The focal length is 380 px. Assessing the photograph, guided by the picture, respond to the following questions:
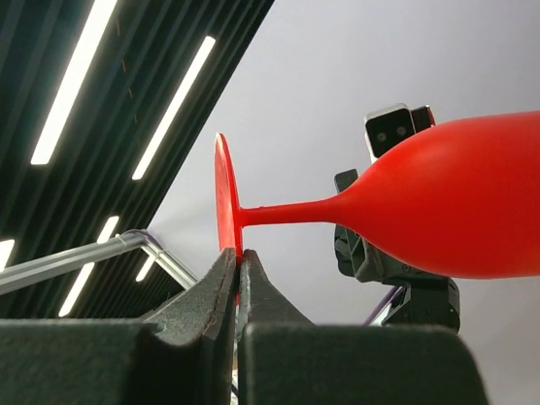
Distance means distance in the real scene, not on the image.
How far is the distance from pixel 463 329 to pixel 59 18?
2027mm

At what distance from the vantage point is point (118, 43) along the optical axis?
2.04 m

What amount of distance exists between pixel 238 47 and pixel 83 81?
132.3 cm

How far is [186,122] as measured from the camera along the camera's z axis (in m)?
2.96

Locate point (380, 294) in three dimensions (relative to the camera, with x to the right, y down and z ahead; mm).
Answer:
(218, 183, 752)

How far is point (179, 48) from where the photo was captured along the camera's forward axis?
244.2 centimetres

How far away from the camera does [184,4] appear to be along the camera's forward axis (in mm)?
2262

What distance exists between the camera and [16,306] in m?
2.72

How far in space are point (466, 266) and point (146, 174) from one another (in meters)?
2.98

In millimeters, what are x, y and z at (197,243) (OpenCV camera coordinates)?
(-172, 97, 893)

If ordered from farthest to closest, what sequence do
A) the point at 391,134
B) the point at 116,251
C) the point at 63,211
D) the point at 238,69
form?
the point at 63,211
the point at 116,251
the point at 238,69
the point at 391,134

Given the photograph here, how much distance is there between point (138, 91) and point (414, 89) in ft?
6.78

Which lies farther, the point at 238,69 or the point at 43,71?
the point at 43,71

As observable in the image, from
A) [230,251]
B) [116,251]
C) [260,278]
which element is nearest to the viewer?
[260,278]

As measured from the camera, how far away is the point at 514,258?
0.14 meters

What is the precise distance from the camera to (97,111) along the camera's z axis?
7.201 ft

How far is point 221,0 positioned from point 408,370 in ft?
9.30

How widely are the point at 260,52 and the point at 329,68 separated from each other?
0.487 ft

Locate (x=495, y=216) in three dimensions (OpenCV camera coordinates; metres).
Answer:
(0.083, 0.005, 0.141)

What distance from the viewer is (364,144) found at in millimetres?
731

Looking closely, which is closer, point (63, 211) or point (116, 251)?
point (116, 251)

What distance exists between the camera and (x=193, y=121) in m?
3.02

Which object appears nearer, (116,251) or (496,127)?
(496,127)
